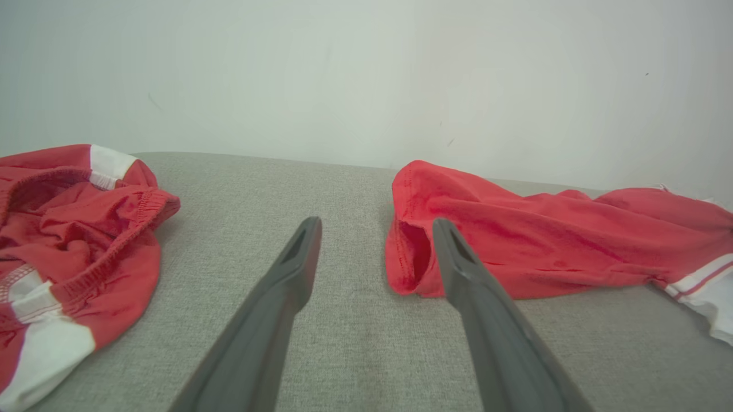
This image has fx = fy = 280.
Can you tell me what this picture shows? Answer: Two dark gripper fingers reach over a grey surface where red and white clothes lie crumpled in front of a pale wall.
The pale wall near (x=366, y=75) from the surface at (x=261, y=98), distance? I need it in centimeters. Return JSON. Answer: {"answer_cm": 20.1}
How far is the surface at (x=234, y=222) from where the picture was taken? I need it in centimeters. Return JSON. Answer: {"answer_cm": 25.1}
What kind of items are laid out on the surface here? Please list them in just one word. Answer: Clothes
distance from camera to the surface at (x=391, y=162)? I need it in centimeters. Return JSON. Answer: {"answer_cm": 60.0}
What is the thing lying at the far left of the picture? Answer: A crumpled piece of clothing
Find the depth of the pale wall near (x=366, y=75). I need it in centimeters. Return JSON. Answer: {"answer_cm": 50.5}
